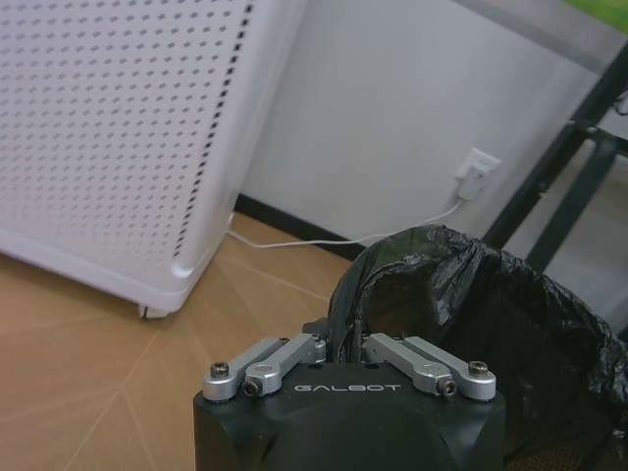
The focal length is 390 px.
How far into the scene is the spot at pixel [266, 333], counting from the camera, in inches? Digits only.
30.5
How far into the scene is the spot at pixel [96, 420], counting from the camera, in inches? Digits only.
20.0
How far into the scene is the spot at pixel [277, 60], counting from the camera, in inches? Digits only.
22.4
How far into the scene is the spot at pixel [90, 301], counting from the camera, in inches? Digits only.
26.0
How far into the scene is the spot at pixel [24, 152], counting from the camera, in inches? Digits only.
20.4
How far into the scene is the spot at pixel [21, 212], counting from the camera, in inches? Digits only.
22.1
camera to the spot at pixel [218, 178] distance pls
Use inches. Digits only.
21.1
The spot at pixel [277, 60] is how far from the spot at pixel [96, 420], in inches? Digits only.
22.0
